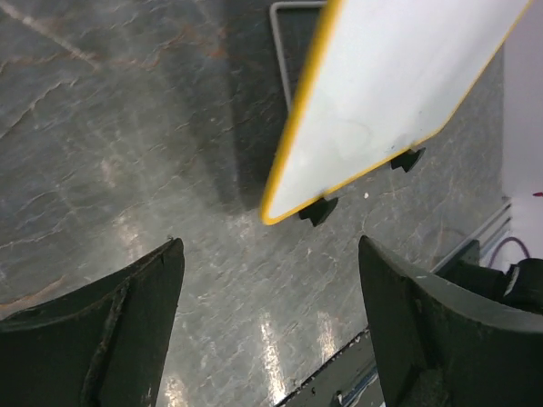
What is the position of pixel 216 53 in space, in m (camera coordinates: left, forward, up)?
(0.037, 0.240, 0.102)

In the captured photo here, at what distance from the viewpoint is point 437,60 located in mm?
265

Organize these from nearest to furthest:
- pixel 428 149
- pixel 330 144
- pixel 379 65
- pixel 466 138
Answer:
pixel 379 65 < pixel 330 144 < pixel 428 149 < pixel 466 138

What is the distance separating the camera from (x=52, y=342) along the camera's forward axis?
0.218 ft

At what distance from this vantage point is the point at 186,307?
0.24 metres

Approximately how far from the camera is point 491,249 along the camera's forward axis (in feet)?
2.25

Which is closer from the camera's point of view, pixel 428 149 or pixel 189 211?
pixel 189 211

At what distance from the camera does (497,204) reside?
0.69m

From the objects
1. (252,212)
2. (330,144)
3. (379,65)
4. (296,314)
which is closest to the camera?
(379,65)

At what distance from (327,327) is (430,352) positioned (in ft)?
0.94

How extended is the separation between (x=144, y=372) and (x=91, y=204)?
11.8cm

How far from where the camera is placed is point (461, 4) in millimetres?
231

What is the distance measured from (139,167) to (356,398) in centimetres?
34.5

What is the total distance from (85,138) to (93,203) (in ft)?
0.12

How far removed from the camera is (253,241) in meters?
0.28

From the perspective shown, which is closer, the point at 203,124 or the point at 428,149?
the point at 203,124

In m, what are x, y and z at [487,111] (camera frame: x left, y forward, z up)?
(-0.368, 0.598, 0.158)

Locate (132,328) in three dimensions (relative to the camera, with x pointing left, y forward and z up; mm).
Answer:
(39, 101, -35)

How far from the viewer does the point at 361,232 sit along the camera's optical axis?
0.38 metres

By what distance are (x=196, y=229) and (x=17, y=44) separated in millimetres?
139

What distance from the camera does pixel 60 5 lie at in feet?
0.58

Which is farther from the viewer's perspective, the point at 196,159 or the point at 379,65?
the point at 196,159

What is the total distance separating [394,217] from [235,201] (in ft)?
0.77
